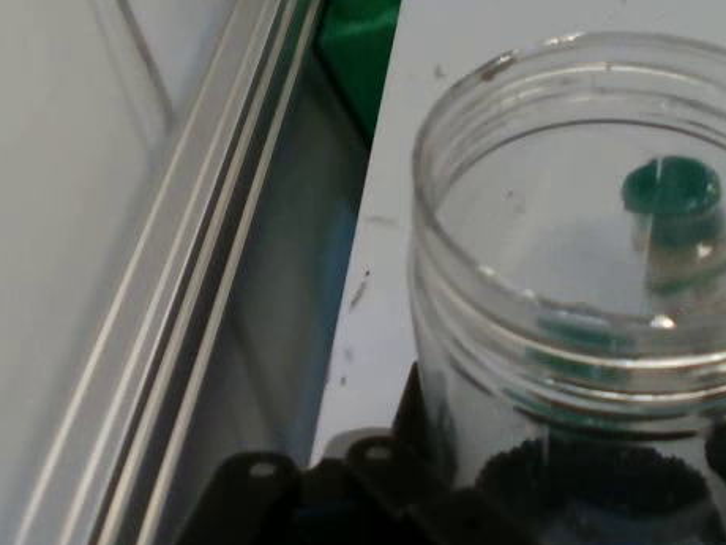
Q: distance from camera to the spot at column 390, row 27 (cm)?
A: 87.9 cm
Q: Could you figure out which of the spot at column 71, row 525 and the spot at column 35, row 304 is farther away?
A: The spot at column 35, row 304
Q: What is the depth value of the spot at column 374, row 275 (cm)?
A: 52.5 cm
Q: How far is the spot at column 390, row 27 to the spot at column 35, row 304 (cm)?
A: 43.5 cm
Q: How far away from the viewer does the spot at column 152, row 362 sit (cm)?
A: 56.8 cm
